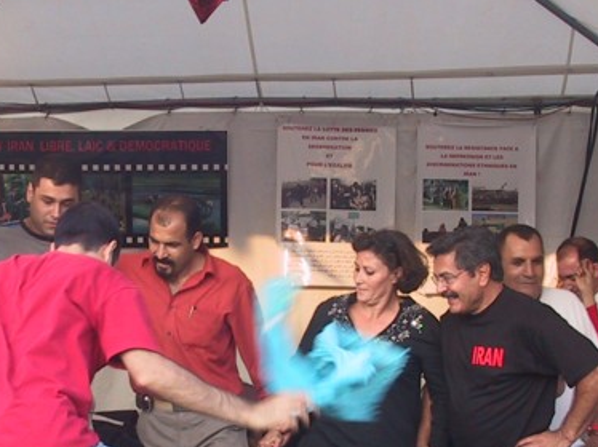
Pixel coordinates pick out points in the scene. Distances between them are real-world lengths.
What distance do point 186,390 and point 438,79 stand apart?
4.08 m

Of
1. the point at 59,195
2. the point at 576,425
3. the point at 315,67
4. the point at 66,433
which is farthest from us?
the point at 315,67

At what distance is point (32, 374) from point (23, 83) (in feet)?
13.4

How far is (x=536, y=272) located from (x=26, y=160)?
3.54 metres

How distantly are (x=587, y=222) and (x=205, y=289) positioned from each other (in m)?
3.12

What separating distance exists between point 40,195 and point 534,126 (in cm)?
319

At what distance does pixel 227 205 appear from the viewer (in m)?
7.42

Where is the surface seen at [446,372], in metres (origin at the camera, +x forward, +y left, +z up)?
(4.47, -0.51, -0.51)

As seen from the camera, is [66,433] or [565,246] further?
[565,246]

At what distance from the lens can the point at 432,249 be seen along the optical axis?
4.40m

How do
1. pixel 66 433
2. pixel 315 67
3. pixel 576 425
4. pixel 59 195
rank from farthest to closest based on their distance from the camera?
1. pixel 315 67
2. pixel 59 195
3. pixel 576 425
4. pixel 66 433

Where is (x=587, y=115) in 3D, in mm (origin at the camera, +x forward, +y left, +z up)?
(7390, -1615, 603)

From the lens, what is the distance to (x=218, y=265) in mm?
5090

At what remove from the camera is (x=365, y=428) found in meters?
4.47

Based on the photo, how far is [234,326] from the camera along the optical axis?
5024 mm

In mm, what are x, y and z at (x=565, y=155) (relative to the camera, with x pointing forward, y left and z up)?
(7399, -1494, 380)

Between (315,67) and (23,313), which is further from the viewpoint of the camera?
(315,67)

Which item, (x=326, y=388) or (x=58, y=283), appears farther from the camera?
(x=326, y=388)

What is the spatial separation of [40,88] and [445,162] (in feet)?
7.58

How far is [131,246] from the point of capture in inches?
294

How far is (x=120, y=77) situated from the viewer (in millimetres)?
7110

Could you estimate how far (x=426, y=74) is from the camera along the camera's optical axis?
6.98m

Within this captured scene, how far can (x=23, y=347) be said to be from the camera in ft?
10.9
